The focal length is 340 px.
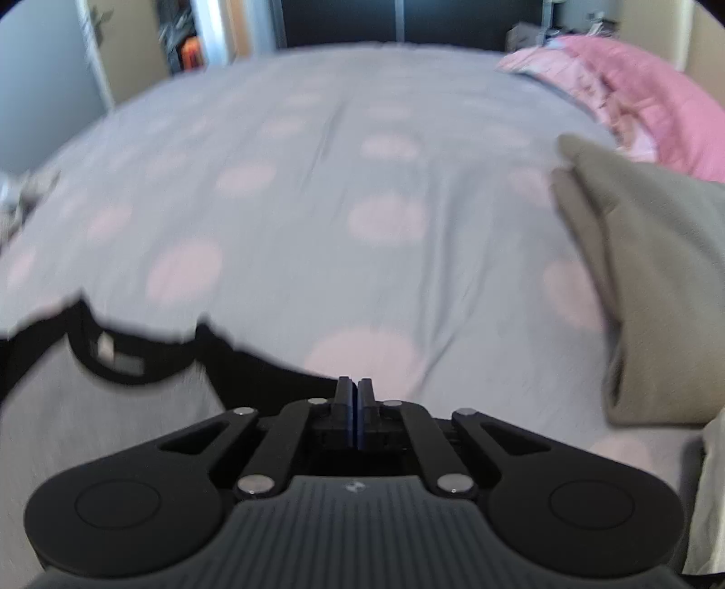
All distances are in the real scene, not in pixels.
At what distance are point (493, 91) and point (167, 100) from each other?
88.8cm

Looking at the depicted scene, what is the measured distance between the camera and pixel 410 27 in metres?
1.463

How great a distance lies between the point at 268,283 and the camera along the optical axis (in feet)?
0.795

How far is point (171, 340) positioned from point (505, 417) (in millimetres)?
217

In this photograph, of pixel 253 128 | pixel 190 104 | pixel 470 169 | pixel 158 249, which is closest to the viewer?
pixel 158 249

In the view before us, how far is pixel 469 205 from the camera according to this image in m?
0.289

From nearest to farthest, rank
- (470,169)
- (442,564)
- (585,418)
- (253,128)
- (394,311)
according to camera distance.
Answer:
1. (442,564)
2. (585,418)
3. (394,311)
4. (470,169)
5. (253,128)

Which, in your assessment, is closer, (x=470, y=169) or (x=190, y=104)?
(x=470, y=169)

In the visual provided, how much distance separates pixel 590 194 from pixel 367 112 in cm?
35.5

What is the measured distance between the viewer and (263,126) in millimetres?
457

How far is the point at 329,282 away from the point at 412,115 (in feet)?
1.169

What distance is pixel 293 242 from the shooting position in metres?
0.270

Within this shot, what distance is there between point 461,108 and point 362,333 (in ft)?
1.523

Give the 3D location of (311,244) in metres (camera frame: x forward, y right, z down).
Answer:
(0.268, -0.038, -0.049)

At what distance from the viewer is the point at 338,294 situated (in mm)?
232

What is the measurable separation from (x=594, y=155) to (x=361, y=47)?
1.066 meters

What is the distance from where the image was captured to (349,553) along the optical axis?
0.130 feet

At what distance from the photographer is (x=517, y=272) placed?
235 mm

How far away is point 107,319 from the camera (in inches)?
8.92

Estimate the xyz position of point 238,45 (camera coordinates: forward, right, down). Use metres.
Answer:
(2.444, -1.177, -2.545)

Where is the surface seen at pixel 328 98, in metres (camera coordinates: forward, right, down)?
(0.526, -0.054, -0.371)

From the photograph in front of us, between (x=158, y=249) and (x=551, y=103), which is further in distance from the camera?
(x=551, y=103)

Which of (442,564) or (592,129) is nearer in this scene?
(442,564)
